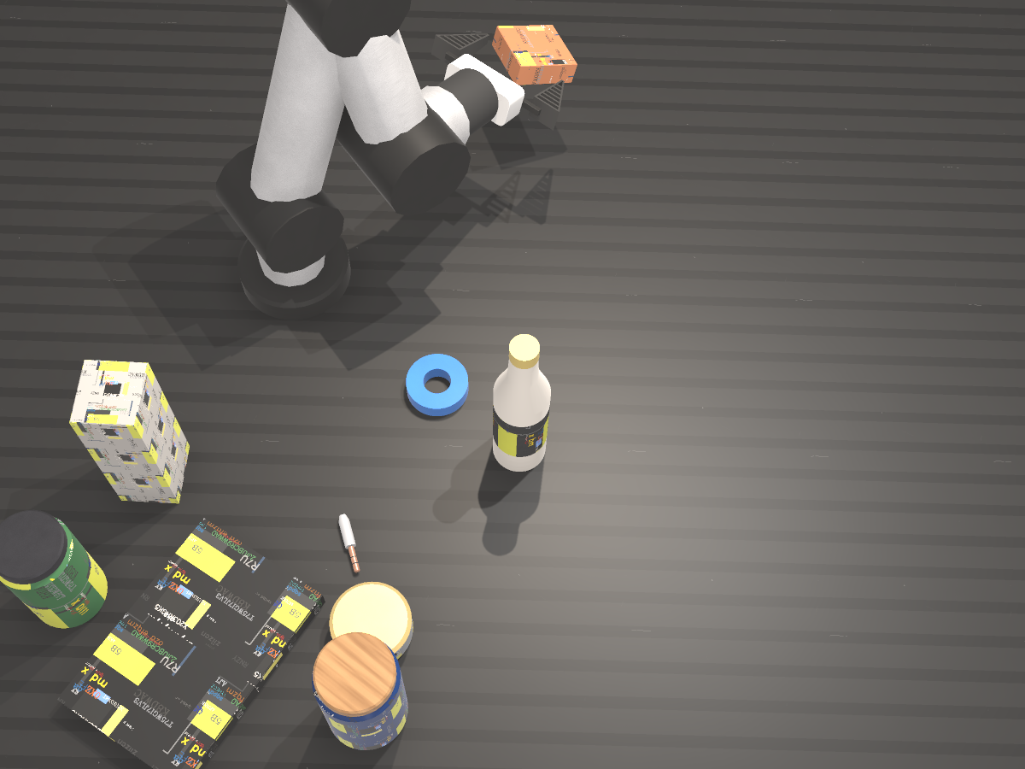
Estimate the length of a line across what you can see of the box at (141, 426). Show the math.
Actual span ≈ 9.6 cm
Opposite edges: (89, 452), (172, 411)
Span in pixels = √((172 - 89)² + (452 - 411)²) = 93 px
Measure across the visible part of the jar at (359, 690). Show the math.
Actual span ≈ 8.0 cm
Opposite edges: (318, 701), (402, 680)
Span in pixels = √((402 - 318)² + (701 - 680)²) = 87 px
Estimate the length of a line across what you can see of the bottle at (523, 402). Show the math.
Actual span ≈ 5.8 cm
Opposite edges: (493, 402), (549, 402)
Span in pixels = 549 - 493 = 56 px
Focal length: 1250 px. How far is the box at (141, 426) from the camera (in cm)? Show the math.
Distance from the camera = focal length × actual span / span in pixels = 1250 × 9.6 / 93 = 129.0 cm
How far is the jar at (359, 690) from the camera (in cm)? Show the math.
Distance from the camera = focal length × actual span / span in pixels = 1250 × 8.0 / 87 = 114.9 cm
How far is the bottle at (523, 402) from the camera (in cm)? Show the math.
Distance from the camera = focal length × actual span / span in pixels = 1250 × 5.8 / 56 = 129.5 cm
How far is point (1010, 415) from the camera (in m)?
1.45
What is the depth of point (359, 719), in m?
1.15
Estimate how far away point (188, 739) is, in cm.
124.1
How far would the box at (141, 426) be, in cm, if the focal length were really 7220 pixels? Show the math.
Distance from the camera = focal length × actual span / span in pixels = 7220 × 9.6 / 93 = 745.3 cm
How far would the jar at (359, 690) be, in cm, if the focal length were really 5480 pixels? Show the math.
Distance from the camera = focal length × actual span / span in pixels = 5480 × 8.0 / 87 = 503.9 cm
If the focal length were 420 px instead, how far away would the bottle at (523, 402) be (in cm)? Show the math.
Distance from the camera = focal length × actual span / span in pixels = 420 × 5.8 / 56 = 43.5 cm
